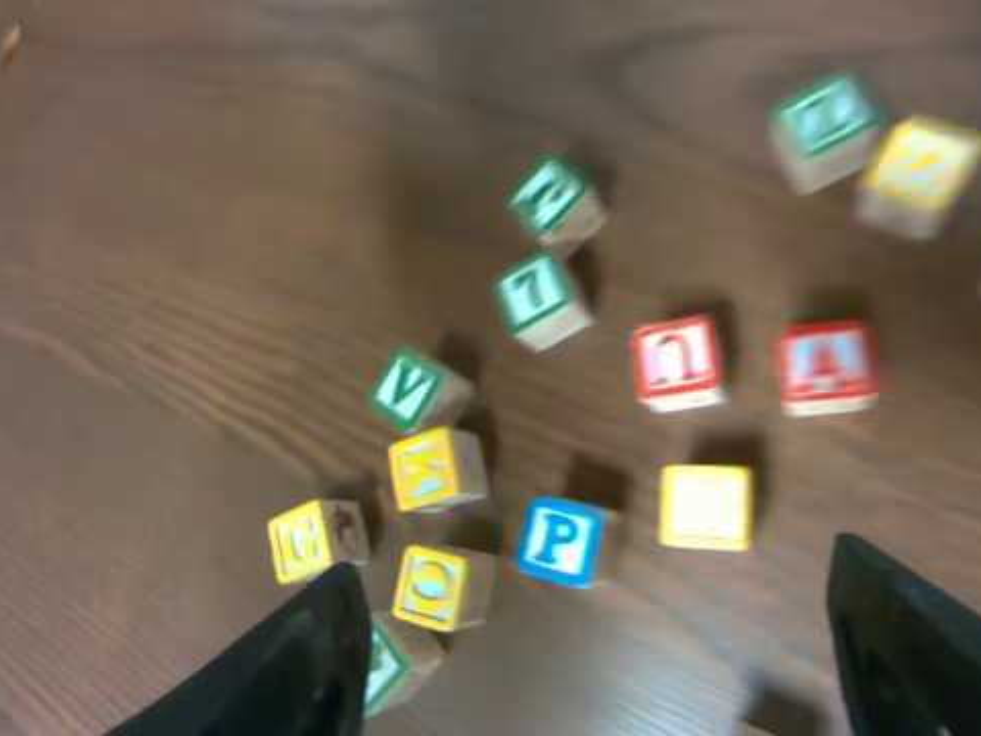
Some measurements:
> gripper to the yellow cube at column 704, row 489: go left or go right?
right
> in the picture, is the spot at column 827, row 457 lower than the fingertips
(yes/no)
No.
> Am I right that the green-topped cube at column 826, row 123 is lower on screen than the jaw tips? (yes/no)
No.
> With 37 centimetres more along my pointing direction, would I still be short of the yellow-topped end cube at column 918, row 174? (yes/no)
No.
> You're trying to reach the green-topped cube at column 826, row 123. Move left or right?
right
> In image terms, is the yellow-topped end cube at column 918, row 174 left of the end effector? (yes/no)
No.
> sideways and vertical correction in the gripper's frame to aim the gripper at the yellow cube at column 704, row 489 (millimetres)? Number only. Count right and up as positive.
(46, -74)
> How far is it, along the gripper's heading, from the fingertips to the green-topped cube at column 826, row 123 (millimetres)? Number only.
210
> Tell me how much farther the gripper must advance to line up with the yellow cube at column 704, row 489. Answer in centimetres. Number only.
13.4
